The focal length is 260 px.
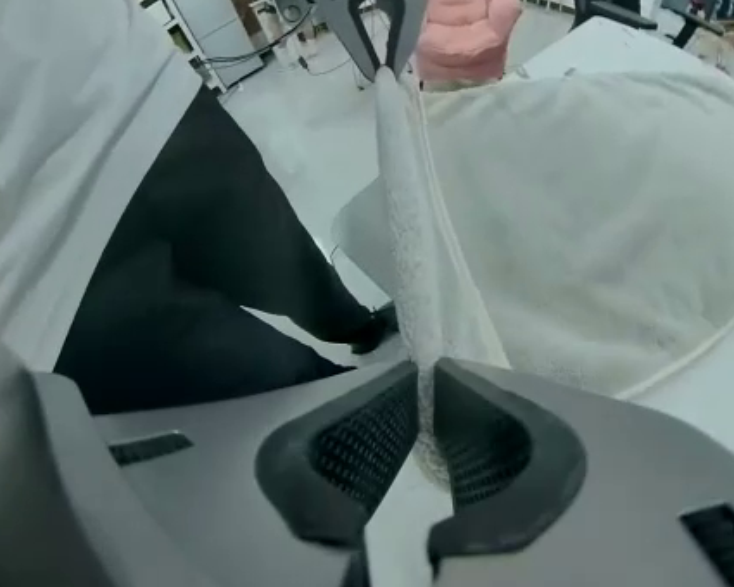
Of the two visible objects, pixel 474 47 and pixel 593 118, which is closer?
pixel 593 118

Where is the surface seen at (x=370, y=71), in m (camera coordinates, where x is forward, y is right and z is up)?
(0.181, -0.007, 0.194)

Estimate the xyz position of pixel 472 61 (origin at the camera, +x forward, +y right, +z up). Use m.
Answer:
(0.833, 0.446, 1.074)

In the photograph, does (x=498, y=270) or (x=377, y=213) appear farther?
(x=377, y=213)

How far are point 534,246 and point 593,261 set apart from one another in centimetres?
4.3

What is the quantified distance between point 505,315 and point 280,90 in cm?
276.9

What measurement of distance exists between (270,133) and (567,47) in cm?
204.2

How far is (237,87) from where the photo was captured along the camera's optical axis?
2.404 metres

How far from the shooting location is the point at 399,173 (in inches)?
5.59

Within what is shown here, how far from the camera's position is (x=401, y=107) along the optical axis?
0.158 m

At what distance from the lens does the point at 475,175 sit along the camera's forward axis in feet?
0.614

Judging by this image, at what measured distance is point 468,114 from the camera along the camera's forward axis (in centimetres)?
20.7

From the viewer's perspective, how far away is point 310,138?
154.8 cm

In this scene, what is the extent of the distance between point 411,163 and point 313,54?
316.7 cm

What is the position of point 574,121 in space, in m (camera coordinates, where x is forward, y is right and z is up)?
(0.162, 0.196, 0.160)

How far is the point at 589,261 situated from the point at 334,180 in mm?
1390

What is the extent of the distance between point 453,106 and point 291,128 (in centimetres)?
187.7

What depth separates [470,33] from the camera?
2.701ft

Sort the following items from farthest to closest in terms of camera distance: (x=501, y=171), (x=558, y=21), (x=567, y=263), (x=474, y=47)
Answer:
(x=558, y=21) → (x=474, y=47) → (x=501, y=171) → (x=567, y=263)

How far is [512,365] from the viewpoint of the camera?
0.142 meters

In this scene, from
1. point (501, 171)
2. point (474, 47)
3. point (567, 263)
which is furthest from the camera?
point (474, 47)

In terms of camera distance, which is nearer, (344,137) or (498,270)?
(498,270)

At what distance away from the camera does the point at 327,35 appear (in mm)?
2212
